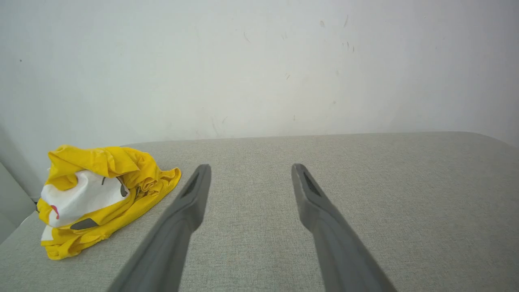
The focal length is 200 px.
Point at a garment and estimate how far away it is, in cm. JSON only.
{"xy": [107, 183], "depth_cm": 25.2}
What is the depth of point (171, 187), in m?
0.327
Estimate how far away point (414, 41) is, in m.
0.527
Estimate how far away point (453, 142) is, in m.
0.448
